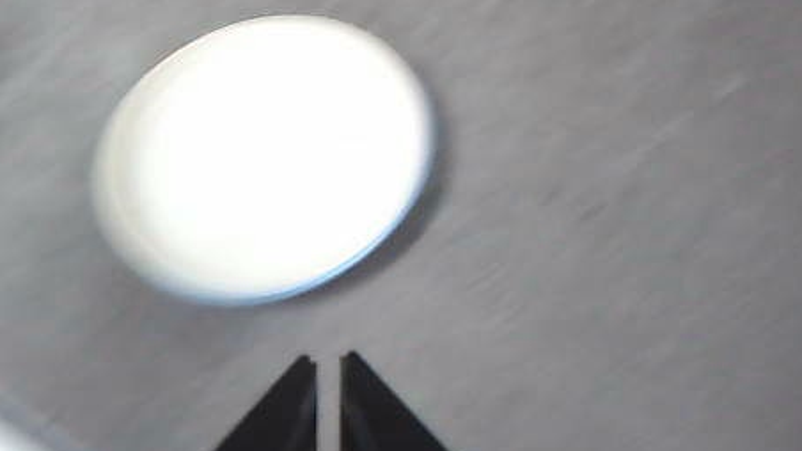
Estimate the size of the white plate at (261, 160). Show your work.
Physical size ≈ 22.3 cm
Edge pixels: (118, 255), (405, 64)
Apparent size = √((405 - 118)² + (255 - 64)²) = 345 px
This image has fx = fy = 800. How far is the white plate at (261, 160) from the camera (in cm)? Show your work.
Depth = focal length × physical size / apparent size = 800 × 22.3 / 345 = 51.7 cm
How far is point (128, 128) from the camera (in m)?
0.56
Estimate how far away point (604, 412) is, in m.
0.40
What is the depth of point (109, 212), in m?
0.51
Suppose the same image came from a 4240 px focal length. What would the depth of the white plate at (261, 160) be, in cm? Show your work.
Depth = focal length × physical size / apparent size = 4240 × 22.3 / 345 = 274.1 cm
